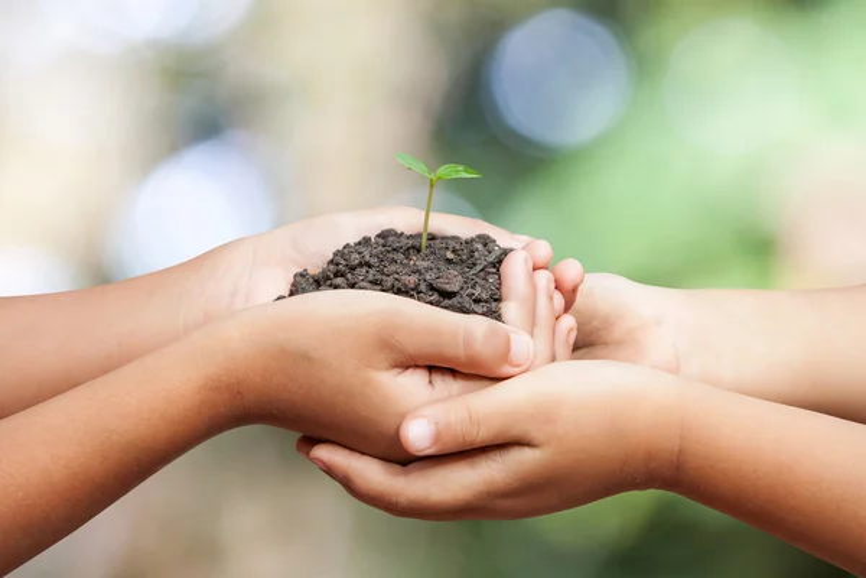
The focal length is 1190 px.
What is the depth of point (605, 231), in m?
0.709
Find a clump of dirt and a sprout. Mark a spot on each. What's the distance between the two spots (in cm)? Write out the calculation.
Clump of dirt: pixel (416, 272), depth ≈ 48.2 cm
Sprout: pixel (433, 179), depth ≈ 49.4 cm
Offset across the image ≈ 3.9 cm
Depth offset = 49.4 - 48.2 = 1.2 cm
Straight-line distance = √(offset across the image² + depth offset²) = √(3.9² + 1.2²) = 4.1 cm
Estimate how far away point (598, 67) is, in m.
0.713
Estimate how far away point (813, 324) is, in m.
0.546
